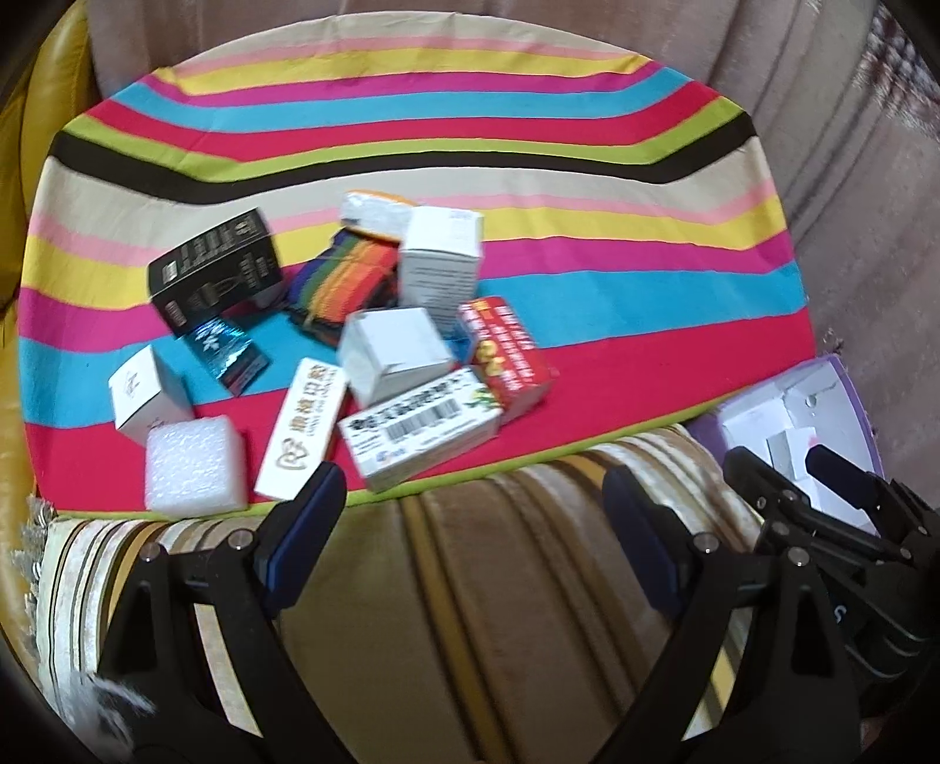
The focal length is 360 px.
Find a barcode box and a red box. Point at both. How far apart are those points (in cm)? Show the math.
Barcode box: pixel (420, 432), depth ≈ 17.0 cm
Red box: pixel (509, 359), depth ≈ 18.4 cm
Difference across the image ≈ 5.6 cm
Depth difference = 18.4 - 17.0 = 1.4 cm
Distance = √(difference across the image² + depth difference²) = √(5.6² + 1.4²) = 5.8 cm
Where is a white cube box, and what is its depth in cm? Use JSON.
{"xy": [394, 353], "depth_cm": 17.5}
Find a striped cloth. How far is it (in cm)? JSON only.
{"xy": [529, 118], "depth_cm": 43.2}
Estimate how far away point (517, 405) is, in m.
0.19
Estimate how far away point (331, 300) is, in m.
0.21
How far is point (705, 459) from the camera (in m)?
0.19
